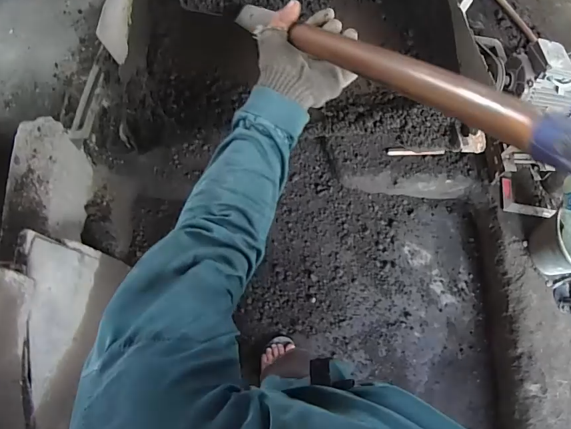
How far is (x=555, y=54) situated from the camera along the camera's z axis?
97.0cm

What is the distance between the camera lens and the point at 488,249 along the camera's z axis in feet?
4.45

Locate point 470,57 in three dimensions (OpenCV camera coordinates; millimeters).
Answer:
(286, -251, 570)

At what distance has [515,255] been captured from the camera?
1242 mm

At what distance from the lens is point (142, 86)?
1.985 ft

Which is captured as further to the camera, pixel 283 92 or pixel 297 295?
pixel 297 295

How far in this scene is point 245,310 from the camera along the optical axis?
1.37 m

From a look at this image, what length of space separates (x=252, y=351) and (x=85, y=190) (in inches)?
28.80

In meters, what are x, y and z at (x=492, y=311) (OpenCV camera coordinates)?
(0.715, 0.364, 1.303)

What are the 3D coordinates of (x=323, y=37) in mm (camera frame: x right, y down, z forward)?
(35, -194, 424)

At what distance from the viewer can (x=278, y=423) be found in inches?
8.47

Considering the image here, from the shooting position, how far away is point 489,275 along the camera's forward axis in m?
1.36

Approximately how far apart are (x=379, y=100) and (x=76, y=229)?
95.9cm

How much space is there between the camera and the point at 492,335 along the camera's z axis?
130.0 centimetres

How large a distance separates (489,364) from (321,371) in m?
1.13

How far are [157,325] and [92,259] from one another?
0.92 metres

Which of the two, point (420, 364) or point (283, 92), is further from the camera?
point (420, 364)

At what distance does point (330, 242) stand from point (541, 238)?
0.75 meters

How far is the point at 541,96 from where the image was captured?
1046mm

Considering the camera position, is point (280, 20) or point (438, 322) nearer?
point (280, 20)

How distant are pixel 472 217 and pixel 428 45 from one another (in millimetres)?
957
